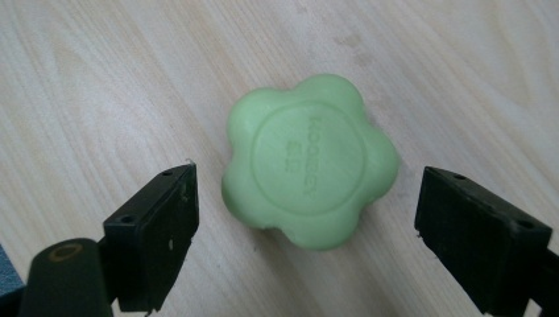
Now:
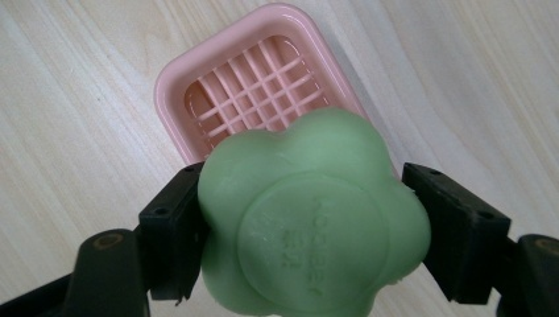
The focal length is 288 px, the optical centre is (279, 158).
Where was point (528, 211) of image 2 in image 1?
out of view
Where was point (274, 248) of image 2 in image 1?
moved
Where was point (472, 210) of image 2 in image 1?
on the gripper
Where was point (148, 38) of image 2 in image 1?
out of view
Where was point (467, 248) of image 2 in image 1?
on the gripper
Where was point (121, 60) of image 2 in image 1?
out of view
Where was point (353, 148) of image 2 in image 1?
moved
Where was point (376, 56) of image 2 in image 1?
out of view
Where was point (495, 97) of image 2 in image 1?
out of view
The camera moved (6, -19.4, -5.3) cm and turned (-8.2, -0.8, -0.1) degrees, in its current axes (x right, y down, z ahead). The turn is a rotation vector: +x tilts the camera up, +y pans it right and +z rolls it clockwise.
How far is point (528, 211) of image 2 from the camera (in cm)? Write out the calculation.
In image 1: out of view, so can't triangulate
Estimated depth ≈ 16.5 cm
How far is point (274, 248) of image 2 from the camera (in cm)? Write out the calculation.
In image 1: it moved, so can't triangulate
Estimated depth ≈ 6.8 cm
